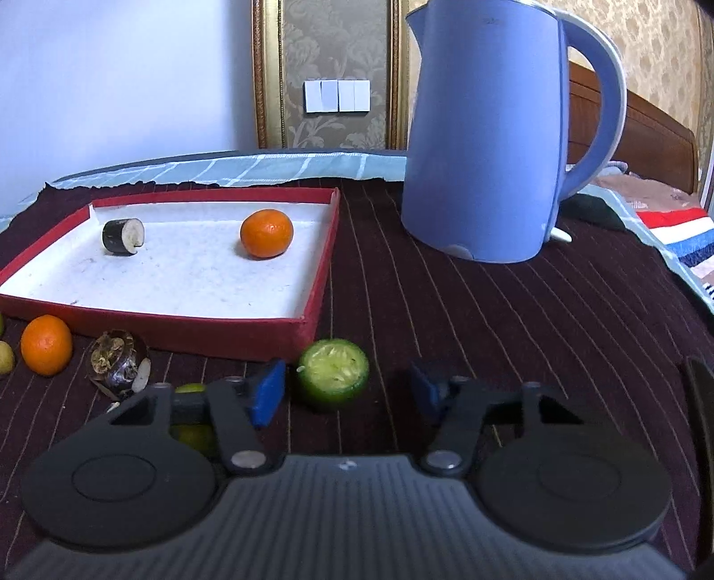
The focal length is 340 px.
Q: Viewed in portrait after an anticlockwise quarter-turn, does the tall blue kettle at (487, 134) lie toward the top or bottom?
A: Top.
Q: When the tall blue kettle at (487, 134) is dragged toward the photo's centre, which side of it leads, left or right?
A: Left.
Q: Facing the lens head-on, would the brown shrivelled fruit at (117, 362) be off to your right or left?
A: Right.
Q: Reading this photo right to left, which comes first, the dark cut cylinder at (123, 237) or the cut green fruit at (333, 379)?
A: The cut green fruit.
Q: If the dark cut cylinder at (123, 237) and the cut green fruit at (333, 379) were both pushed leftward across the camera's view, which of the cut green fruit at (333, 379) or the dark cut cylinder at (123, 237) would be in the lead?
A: The dark cut cylinder.
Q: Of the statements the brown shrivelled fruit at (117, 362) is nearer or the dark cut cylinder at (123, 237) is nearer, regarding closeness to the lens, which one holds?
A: The brown shrivelled fruit is nearer.
